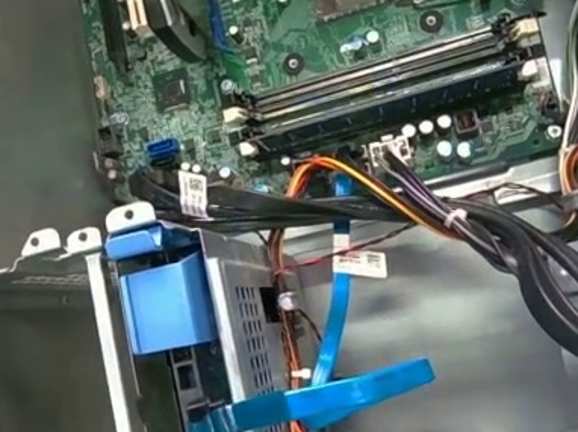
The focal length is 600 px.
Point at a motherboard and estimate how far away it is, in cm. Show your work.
Pixel: (267, 35)
Opposite edges: (89, 50), (538, 28)
Apparent size = sqrt((538 - 89)^2 + (50 - 28)^2) = 450 px
Actual size: about 25.2 cm
Depth = focal length * actual size / apparent size = 600 * 25.2 / 450 = 33.6 cm
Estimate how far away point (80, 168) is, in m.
0.323
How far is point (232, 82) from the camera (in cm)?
33.8
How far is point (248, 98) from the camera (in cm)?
32.3
